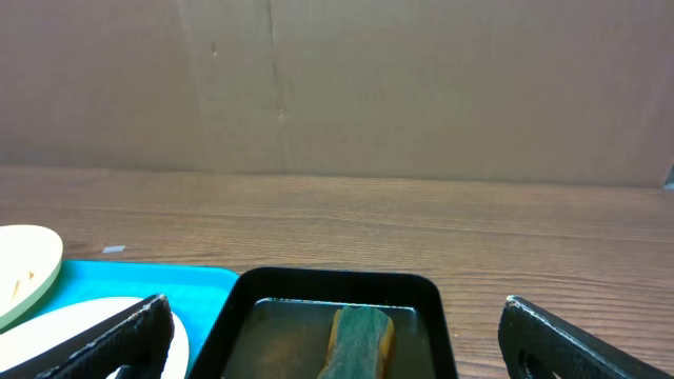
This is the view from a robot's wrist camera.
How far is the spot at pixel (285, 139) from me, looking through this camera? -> It's roughly 620 millimetres from the lens.
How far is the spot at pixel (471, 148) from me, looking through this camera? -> It's roughly 583 millimetres from the lens.
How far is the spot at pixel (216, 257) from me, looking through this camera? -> It's roughly 424 millimetres from the lens.
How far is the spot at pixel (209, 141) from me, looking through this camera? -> It's roughly 641 millimetres from the lens.
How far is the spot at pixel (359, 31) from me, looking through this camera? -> It's roughly 521 millimetres from the lens.
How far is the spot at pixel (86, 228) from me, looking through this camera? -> It's roughly 491 millimetres from the lens.
